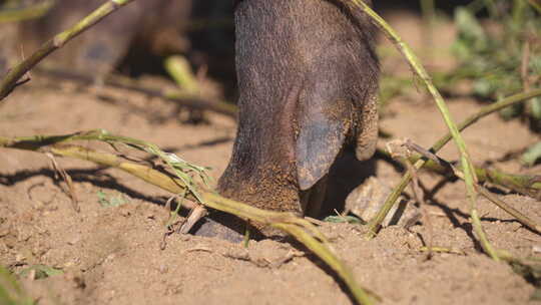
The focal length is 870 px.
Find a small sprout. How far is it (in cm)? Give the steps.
Location: (40, 272)
Edge pixels: (19, 272), (63, 272)
Size in pixels = 63 - 19 = 44 px
True size ≈ 2.5 cm
Distance = focal length × true size / size in pixels = 870 × 2.5 / 44 = 49.4 cm
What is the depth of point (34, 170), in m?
0.599
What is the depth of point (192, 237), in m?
0.508
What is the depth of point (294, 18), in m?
0.490
